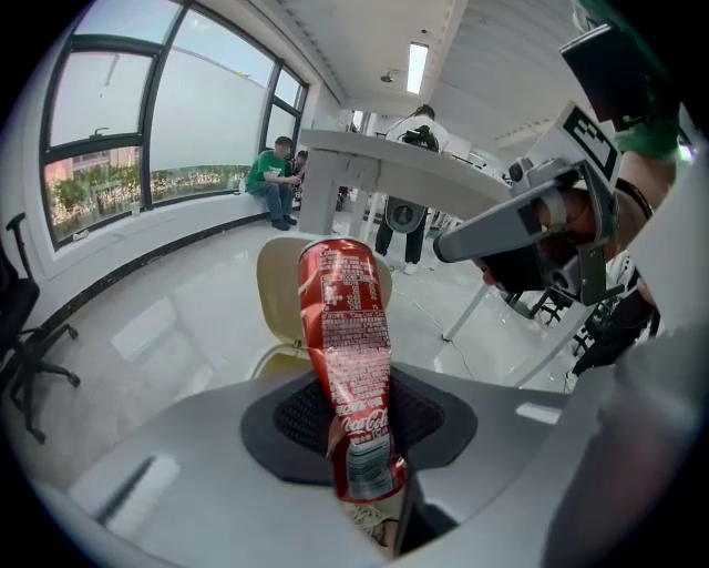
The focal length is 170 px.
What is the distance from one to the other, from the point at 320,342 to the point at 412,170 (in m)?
0.245

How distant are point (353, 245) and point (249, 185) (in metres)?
2.484

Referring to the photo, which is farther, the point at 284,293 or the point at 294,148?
the point at 294,148

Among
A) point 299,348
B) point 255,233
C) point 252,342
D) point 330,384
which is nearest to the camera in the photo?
point 330,384

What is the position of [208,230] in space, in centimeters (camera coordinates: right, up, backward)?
(-159.3, 57.7, -147.5)

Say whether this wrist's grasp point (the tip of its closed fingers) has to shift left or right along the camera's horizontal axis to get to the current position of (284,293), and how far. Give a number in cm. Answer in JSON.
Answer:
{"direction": "left", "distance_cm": 10.9}

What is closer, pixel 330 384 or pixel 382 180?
pixel 330 384

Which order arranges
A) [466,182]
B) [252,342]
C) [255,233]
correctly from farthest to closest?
1. [255,233]
2. [252,342]
3. [466,182]

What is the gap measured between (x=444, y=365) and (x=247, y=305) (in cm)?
115.8

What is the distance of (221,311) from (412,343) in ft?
3.615

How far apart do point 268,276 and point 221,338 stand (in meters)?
0.734

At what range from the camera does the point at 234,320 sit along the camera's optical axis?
2.547 feet

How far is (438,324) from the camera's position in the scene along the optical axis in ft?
3.501

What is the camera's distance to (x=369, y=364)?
3.13 inches

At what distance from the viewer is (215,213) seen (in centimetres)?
148.4

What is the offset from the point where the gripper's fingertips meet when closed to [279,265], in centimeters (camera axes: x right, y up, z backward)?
(-10.3, 7.5, -9.7)

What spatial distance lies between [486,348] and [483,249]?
1276mm

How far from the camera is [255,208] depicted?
2064 millimetres

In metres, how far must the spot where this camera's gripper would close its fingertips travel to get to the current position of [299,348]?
0.254

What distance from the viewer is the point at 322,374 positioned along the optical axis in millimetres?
77

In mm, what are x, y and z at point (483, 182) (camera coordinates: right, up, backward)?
(180, 138, -177)

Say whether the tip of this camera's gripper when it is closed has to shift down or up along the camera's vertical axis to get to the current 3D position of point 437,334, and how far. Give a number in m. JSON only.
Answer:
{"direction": "down", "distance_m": 0.282}

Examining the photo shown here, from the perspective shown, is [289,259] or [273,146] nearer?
[289,259]

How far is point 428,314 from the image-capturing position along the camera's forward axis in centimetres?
115.1

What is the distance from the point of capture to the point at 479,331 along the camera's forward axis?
1.082 meters

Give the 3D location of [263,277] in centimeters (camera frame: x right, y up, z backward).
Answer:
(-12.6, 0.6, -21.8)

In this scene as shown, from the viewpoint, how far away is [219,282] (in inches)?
39.23
